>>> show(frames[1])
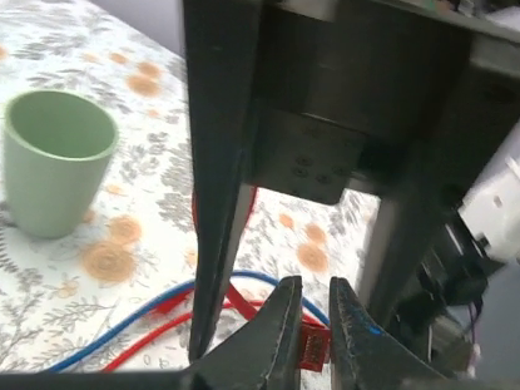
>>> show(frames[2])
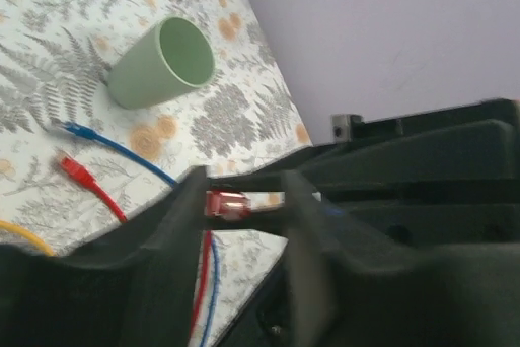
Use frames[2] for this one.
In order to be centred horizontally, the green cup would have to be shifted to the right.
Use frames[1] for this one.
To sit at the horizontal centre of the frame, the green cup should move right.
